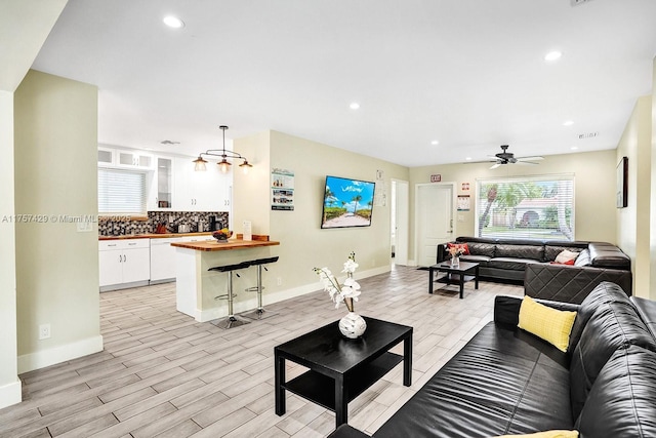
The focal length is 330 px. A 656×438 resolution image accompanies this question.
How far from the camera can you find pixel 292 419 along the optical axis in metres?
2.16

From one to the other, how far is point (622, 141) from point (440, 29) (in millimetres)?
4629

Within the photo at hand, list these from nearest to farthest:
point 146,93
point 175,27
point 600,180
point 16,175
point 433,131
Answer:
point 175,27 < point 16,175 < point 146,93 < point 433,131 < point 600,180

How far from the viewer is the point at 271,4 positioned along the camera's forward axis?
1938 mm

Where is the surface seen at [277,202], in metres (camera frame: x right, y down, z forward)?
(-0.74, -0.24, 4.84)

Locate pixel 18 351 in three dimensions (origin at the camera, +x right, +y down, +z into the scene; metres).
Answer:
(-2.56, 1.10, 2.75)

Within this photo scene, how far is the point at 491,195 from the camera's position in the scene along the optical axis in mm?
7398

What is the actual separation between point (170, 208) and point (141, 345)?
12.1ft

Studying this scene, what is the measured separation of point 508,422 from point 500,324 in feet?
4.66

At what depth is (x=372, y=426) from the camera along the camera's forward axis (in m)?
2.07

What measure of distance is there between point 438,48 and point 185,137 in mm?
4139

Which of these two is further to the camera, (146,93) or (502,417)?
(146,93)

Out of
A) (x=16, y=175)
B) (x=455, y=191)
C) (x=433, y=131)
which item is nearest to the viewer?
(x=16, y=175)

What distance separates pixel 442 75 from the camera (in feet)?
9.56

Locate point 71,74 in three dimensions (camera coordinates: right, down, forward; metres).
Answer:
(-2.25, -1.27, 2.90)

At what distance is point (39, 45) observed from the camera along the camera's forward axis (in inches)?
74.8

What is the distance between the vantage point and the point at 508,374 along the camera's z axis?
1.84m

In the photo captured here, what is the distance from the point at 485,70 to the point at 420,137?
2.44 meters

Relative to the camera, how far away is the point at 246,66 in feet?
8.98

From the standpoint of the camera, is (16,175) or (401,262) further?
(401,262)

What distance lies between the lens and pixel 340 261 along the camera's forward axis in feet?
20.0

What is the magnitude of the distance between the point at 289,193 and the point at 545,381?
389 centimetres

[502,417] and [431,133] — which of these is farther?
[431,133]
